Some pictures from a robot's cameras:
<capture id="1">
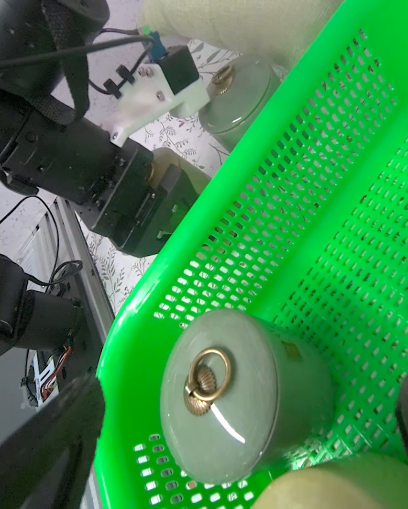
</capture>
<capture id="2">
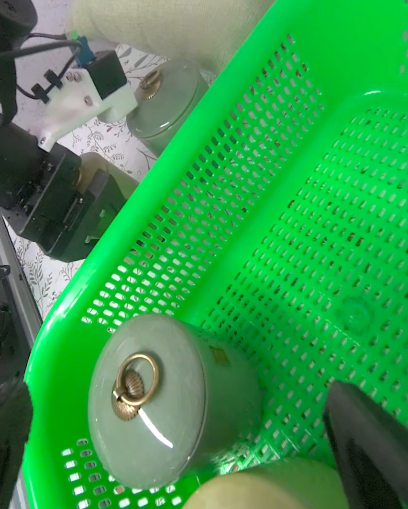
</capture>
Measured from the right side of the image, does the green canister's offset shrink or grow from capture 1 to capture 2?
Grow
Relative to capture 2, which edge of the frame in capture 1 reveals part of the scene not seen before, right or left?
Left
